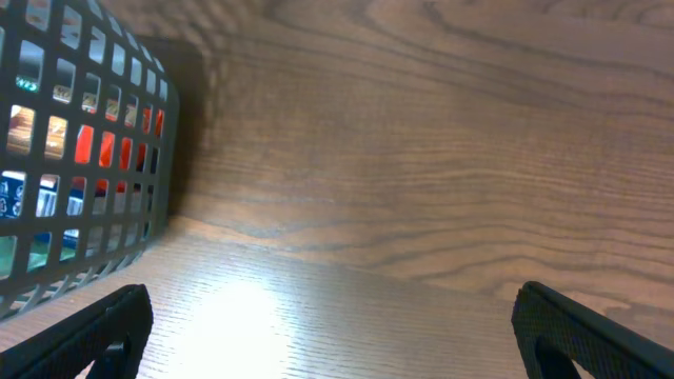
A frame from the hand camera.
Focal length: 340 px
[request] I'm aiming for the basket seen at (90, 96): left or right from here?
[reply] left
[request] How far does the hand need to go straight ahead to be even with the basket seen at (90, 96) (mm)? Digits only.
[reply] 167
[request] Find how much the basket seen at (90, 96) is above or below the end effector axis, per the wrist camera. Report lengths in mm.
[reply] up: 31
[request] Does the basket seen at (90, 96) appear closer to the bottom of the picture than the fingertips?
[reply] no
